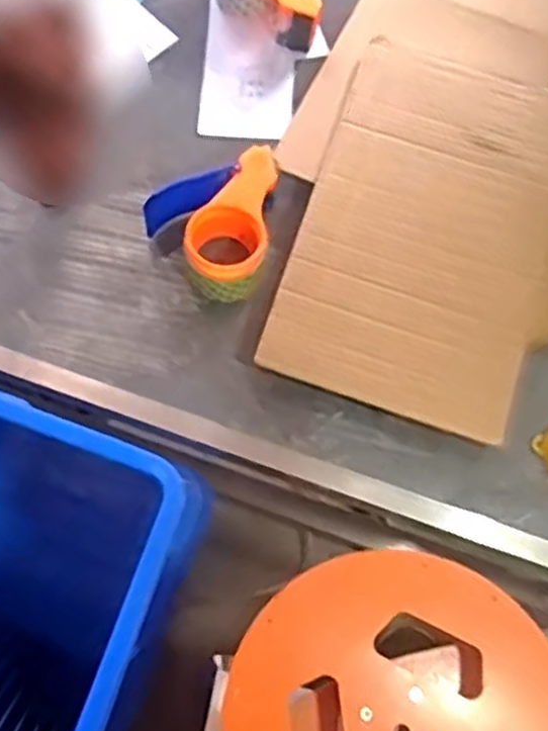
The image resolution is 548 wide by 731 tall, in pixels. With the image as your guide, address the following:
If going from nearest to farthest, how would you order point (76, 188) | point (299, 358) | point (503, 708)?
1. point (503, 708)
2. point (299, 358)
3. point (76, 188)

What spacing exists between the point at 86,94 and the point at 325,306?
386 millimetres

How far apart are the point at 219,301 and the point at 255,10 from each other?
15.48 inches

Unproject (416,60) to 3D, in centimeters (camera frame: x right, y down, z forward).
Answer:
(15.7, -34.0, 90.7)

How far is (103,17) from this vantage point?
3.094ft

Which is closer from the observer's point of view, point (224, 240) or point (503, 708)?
point (503, 708)

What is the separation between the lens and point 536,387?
82.1 cm

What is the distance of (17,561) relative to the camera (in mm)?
1091

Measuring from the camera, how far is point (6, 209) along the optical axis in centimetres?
86.0

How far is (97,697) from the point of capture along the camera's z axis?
678 millimetres

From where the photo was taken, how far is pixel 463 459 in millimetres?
781

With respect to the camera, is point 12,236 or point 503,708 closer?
point 503,708

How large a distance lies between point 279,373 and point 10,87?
47.1 cm

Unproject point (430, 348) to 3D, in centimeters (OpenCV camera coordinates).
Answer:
(15.5, -1.7, 80.9)

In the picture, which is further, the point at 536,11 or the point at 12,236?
the point at 536,11

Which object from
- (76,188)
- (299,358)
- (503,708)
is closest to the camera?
(503,708)

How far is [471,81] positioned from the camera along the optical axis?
0.91 metres

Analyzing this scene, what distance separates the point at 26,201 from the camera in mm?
863

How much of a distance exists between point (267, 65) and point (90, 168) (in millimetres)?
248

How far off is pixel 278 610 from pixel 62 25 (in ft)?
2.35

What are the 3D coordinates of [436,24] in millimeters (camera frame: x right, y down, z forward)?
(182, -386, 923)

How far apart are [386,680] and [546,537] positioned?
0.23 meters

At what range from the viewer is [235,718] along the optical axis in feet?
2.03
